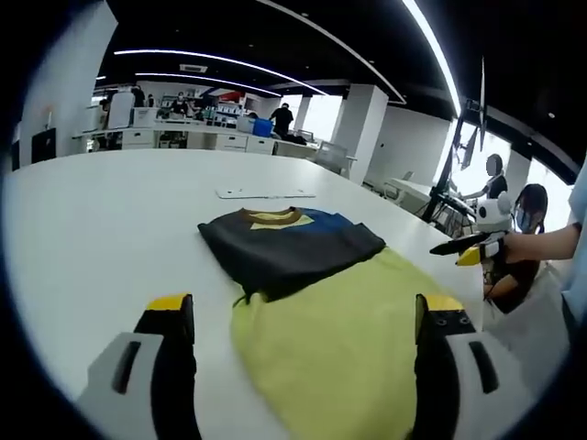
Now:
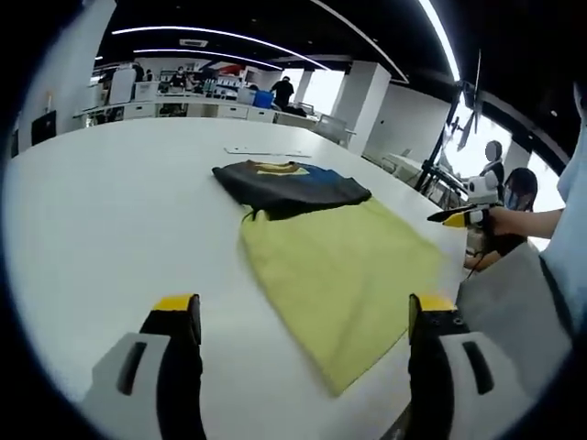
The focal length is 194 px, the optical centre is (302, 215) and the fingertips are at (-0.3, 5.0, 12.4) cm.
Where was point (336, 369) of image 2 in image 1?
out of view
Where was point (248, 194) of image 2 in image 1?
[240, 270]
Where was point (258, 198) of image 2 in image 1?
[252, 276]
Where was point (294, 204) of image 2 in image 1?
[297, 277]
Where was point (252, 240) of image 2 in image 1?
[247, 340]
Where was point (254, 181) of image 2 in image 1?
[248, 245]
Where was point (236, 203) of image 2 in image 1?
[226, 275]
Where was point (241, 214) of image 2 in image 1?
[233, 295]
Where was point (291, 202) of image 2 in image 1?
[292, 274]
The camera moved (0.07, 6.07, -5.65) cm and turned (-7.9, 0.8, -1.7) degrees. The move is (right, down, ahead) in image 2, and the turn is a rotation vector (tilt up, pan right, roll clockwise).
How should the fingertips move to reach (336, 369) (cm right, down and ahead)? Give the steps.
Match in image 1: out of view, so can't triangulate
Depth: about 12.2 cm
Right of the camera: about 2.9 cm
Down from the camera: about 12.9 cm
Offset = (right, down, depth) - fingertips = (2.9, 12.9, 12.2) - (-0.3, 5.0, 12.4) = (3.2, 7.9, -0.2) cm
Between the fingers? no
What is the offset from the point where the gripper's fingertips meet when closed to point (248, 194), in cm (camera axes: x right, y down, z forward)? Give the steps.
Match in image 1: (240, 270)
Lens distortion: small
Corrected for the turn = (240, 270) rotated by (7.9, -0.8, 1.7) degrees = (238, 240)
Parallax in y = 240 - 194 = 46 px
Pixels from centre = 240 - 215 = 25 px
Depth = (focal length * move down - pixels from centre * move ahead) / parallax = (194 * 6.07 - 25 * (-5.65)) / 46 = (1177.58 - (-141.25)) / 46 = 1318.83 / 46 = 28.7 cm
Right of the camera: about -8.3 cm
Down from the camera: about -3.2 cm
Offset = (right, down, depth) - fingertips = (-8.3, -3.2, 28.7) - (-0.3, 5.0, 12.4) = (-8.0, -8.2, 16.3) cm
Between the fingers? no
